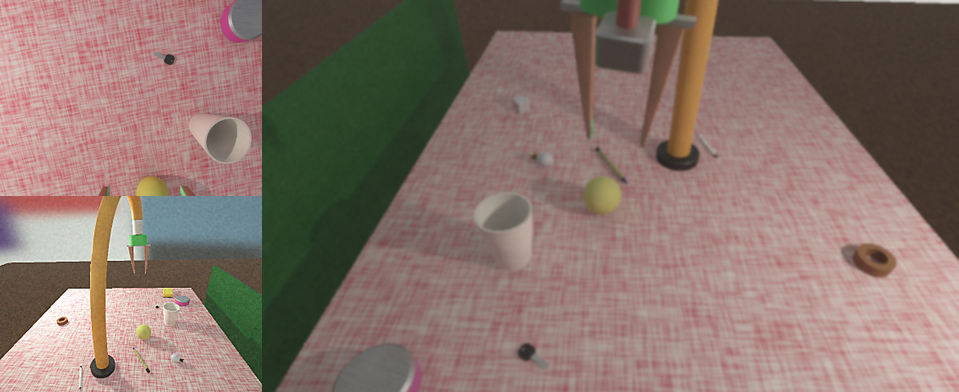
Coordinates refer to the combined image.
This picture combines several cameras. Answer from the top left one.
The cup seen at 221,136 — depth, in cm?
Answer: It's about 35.6 cm away.
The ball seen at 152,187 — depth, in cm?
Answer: It's about 34.2 cm away.
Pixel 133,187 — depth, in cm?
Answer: It's about 39.6 cm away.
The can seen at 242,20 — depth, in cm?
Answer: It's about 33.6 cm away.
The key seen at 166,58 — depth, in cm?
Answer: It's about 36.7 cm away.
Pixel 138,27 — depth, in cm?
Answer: It's about 36.1 cm away.
